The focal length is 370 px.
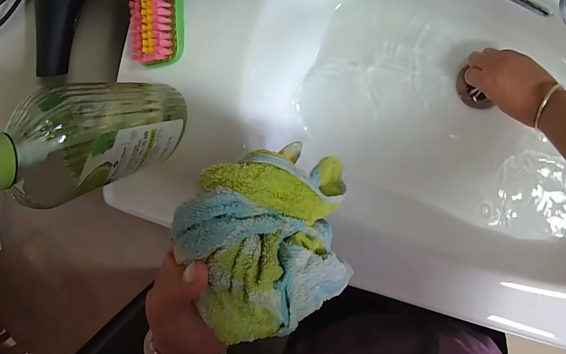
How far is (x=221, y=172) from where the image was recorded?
0.638ft

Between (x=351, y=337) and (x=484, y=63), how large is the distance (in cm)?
33.5

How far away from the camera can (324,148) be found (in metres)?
0.455

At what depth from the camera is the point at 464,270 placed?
388 millimetres

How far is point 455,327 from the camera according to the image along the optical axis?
0.345 meters

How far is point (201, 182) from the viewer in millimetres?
194

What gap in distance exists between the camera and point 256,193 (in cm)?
19.4

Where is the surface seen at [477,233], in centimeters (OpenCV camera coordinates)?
(24.0, 6.5, 41.3)

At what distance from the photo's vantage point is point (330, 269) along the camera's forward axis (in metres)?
0.261

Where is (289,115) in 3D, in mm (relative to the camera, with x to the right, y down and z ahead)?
(7, -70, 426)

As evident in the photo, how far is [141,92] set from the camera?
334 millimetres

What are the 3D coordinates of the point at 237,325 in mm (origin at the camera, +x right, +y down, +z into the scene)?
(-29, 88, 212)

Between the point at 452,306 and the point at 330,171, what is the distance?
0.680 feet

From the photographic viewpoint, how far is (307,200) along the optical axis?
22.8 centimetres
